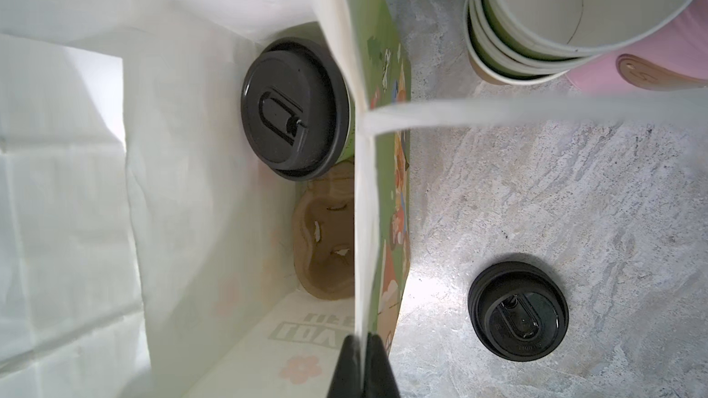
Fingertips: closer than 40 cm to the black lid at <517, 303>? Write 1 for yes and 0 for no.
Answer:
1
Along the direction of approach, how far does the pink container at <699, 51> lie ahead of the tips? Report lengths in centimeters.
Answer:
10 cm
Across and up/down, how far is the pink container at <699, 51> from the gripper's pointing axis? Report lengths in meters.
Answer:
0.17 m to the right; 0.07 m up
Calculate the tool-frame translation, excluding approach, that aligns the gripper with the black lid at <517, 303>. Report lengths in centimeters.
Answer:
15 cm to the right; 14 cm down
